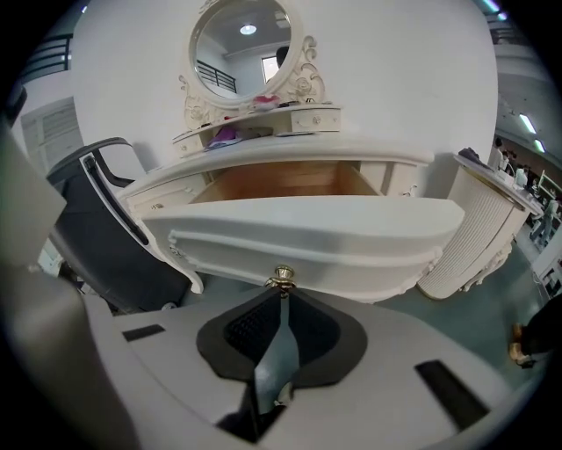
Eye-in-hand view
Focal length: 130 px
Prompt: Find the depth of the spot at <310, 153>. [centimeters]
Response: approximately 18.9 cm

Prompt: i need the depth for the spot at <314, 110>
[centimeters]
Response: approximately 35.1 cm

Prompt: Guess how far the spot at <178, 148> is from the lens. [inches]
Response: approximately 18.0 in

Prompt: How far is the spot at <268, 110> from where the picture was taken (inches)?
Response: approximately 14.4 in

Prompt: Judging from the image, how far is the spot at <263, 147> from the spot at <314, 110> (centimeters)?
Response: approximately 31.9 cm

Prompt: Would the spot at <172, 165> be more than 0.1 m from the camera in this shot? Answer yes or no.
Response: yes

